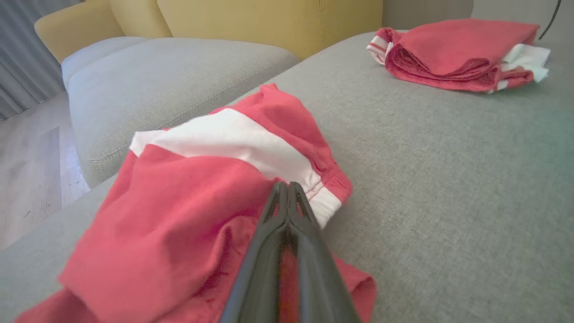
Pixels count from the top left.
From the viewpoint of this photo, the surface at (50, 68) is 223.0 centimeters away.
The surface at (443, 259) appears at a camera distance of 11.3 centimeters.
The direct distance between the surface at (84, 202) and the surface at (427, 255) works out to 31.0 centimeters.
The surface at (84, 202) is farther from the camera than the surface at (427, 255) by 11.0 centimeters.
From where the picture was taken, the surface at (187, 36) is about 108.4 centimeters away.
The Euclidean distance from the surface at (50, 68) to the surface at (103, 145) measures 308.6 centimeters.
